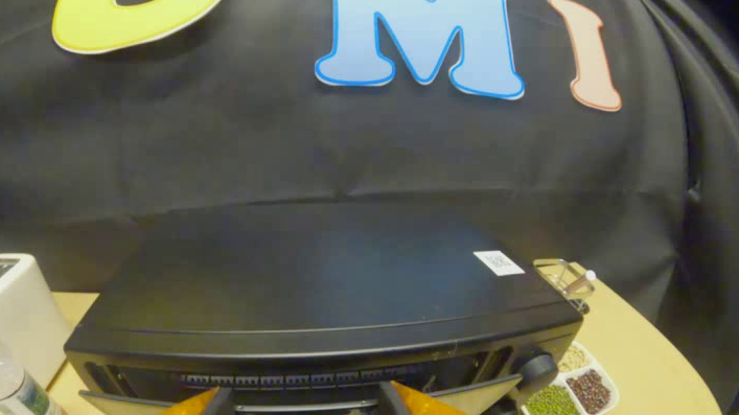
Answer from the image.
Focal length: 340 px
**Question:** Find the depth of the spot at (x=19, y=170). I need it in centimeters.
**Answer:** Around 31.3 cm.

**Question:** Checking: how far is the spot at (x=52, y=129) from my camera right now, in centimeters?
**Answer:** Around 31.9 cm.

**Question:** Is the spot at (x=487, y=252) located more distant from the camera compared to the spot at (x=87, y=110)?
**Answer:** Nope.

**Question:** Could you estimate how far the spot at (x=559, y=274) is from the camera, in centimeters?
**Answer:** Around 49.8 cm.

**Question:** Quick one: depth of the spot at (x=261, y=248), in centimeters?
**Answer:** Around 26.1 cm.

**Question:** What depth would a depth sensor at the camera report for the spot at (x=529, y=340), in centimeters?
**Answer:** Around 18.1 cm.

